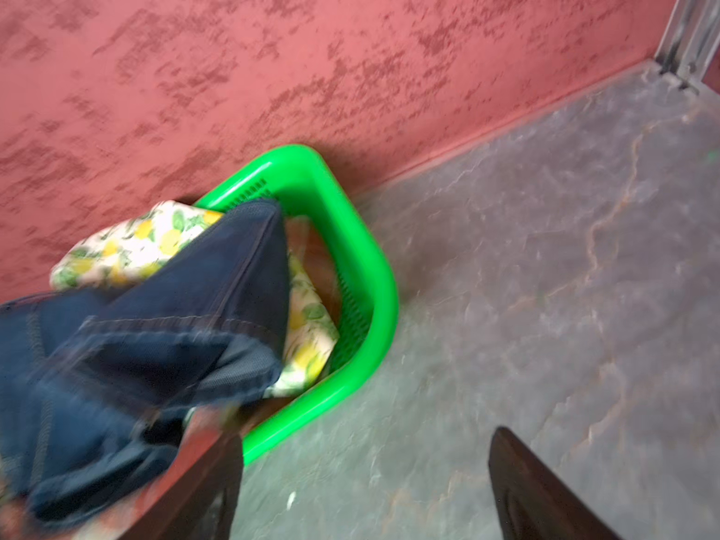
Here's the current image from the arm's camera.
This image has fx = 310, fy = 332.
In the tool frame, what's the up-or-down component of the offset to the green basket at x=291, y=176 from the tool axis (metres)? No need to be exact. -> 0.02 up
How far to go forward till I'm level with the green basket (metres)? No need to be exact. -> 0.29
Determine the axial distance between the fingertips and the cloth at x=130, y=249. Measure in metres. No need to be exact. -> 0.26
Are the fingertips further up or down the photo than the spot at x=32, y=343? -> down
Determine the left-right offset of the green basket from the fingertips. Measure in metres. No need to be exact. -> 0.07 left
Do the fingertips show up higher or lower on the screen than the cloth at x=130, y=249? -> lower
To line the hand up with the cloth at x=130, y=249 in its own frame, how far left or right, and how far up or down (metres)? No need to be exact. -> 0.25 left, then 0.05 down
